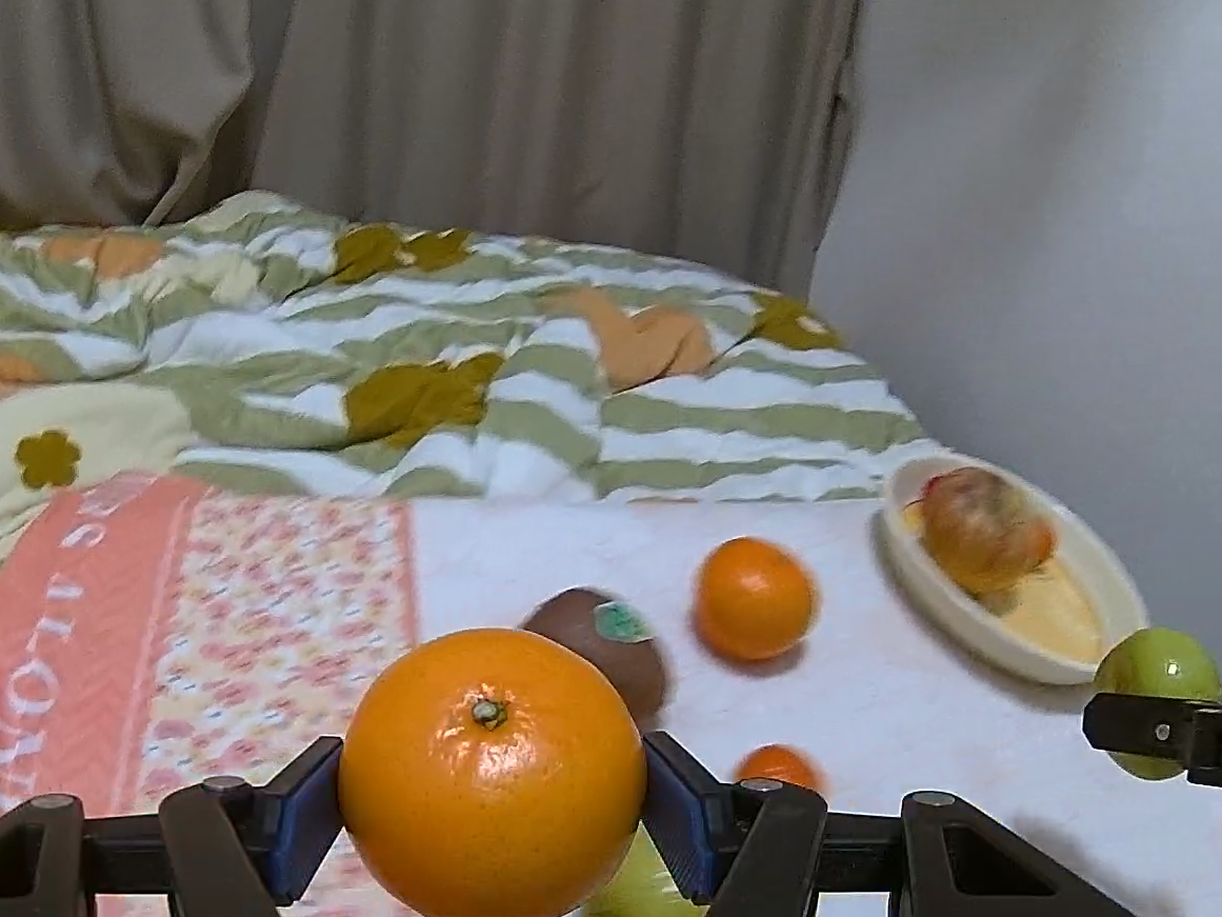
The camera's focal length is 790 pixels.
1. gripper aperture needed for the large orange @ x=493, y=773? (Unit: cm)
5.2 cm
2. How far are the bowl @ x=1095, y=569 and the large orange @ x=493, y=773 from each other? (Unit: cm)
50.5 cm
3. the depth at the large orange @ x=493, y=773? (Unit: cm)
12.0 cm
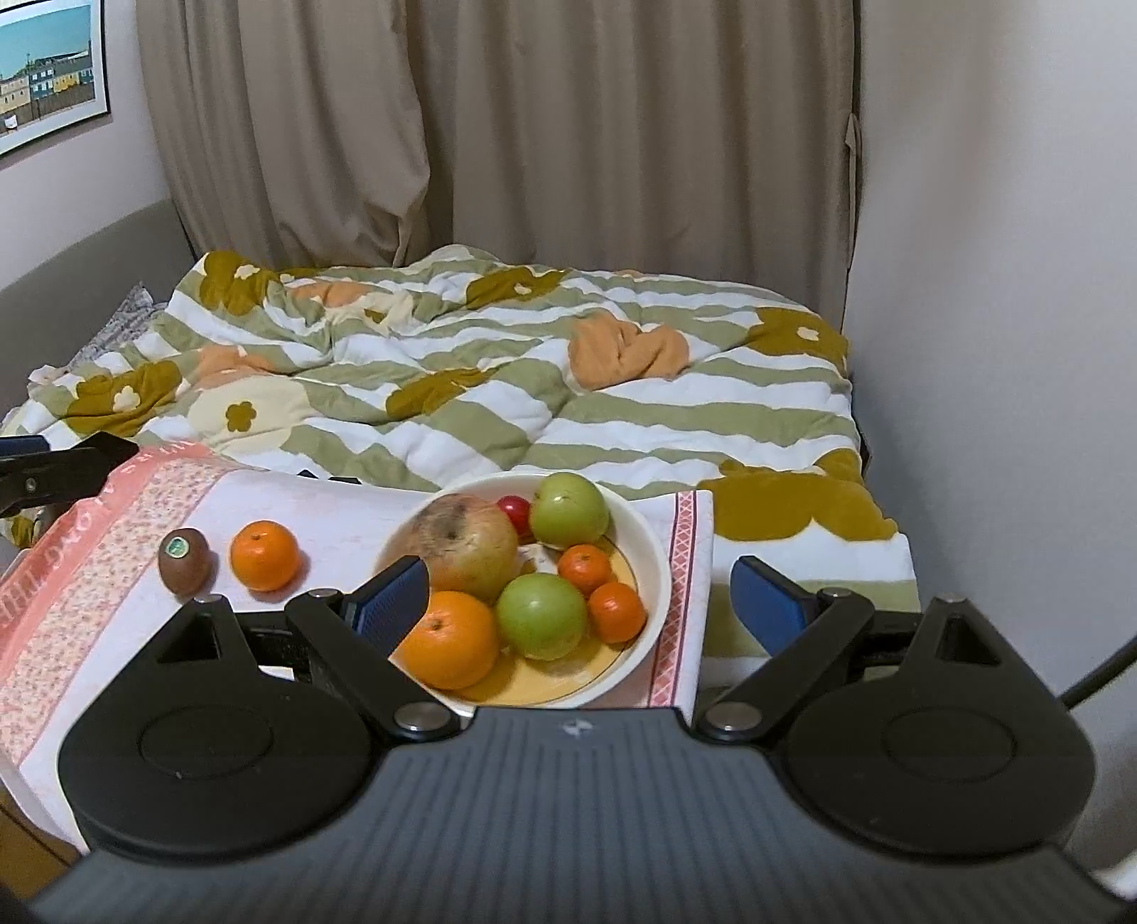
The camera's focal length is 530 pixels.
4. gripper aperture needed for the green apple @ x=542, y=614? (Unit: cm)
5.2 cm
5. How far are the small orange @ x=262, y=553 and the striped quilt @ x=432, y=373 from each other? (Unit: cm)
61.8 cm
6. the depth at the striped quilt? (Unit: cm)
92.5 cm
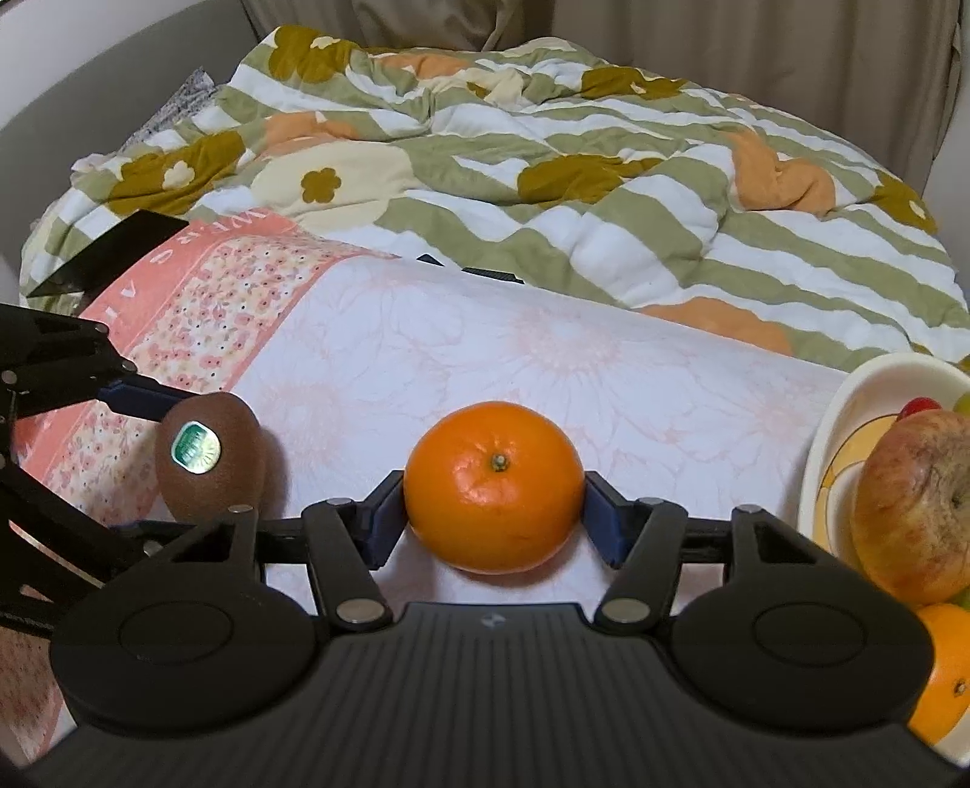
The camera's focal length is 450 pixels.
7. gripper aperture needed for the orange @ x=493, y=480? (Unit: cm)
5.1 cm
8. How far are the green-striped quilt @ x=561, y=168 and the white fruit bowl @ x=864, y=408 from each other? (Unit: cm)
53.7 cm
9. the depth at the white fruit bowl? (Unit: cm)
15.2 cm
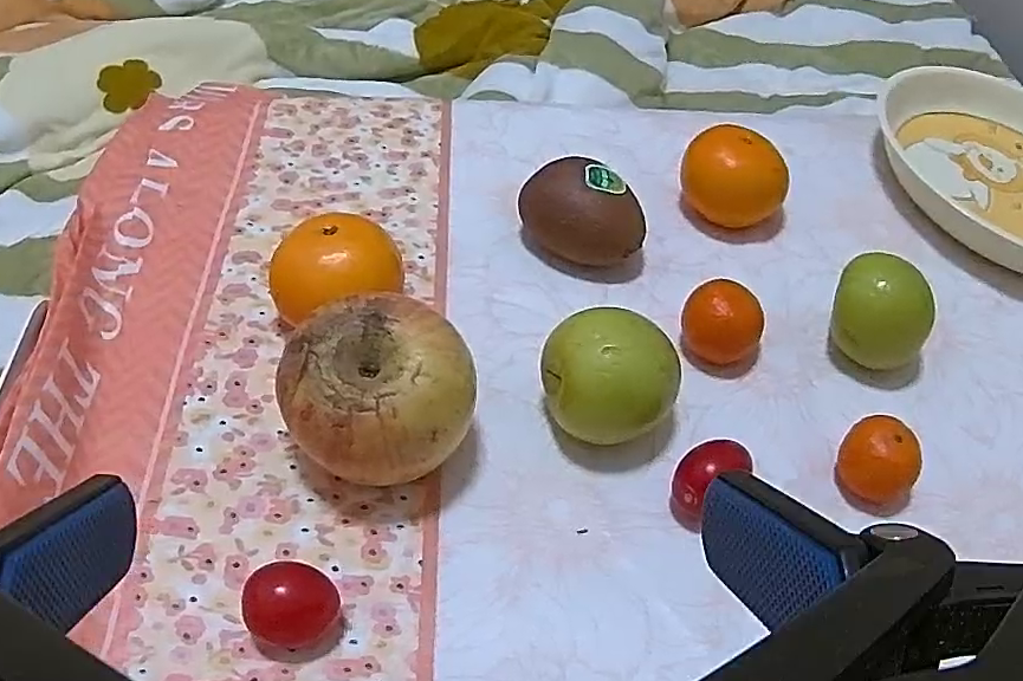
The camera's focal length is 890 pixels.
10. gripper aperture needed for the cherry tomato @ x=291, y=602? (Unit: cm)
3.4 cm
11. How far are the plate @ x=962, y=169 and the cherry tomato @ x=291, y=602 from each other? (Unit: cm)
47.4 cm
12. the depth at the plate @ x=962, y=169? (Unit: cm)
48.4 cm
